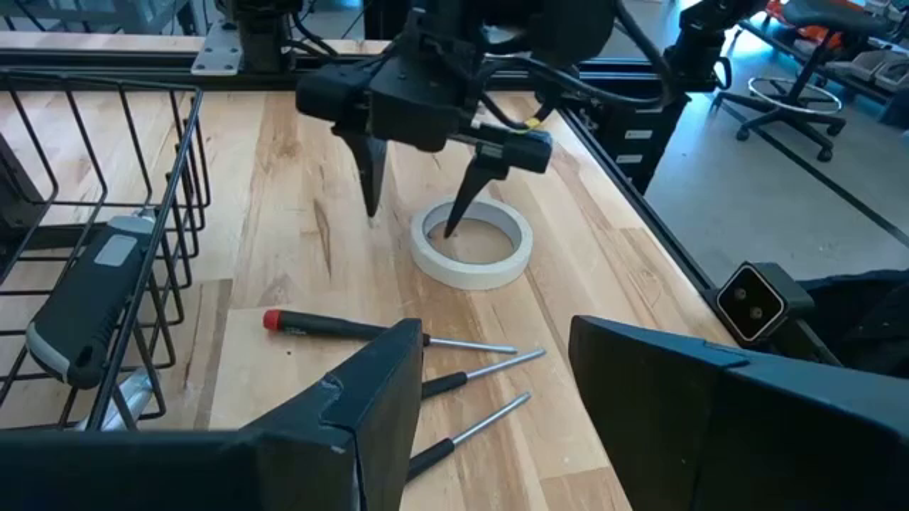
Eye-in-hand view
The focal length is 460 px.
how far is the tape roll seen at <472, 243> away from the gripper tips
29 centimetres
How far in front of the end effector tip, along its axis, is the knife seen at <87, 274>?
14 centimetres
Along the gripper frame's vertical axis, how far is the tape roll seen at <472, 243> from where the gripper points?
Down: 7 centimetres
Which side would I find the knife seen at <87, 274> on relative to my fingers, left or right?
Left
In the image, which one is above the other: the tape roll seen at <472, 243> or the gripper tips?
The tape roll seen at <472, 243>
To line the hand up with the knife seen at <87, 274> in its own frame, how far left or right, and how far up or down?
Left: 22 centimetres; down: 4 centimetres
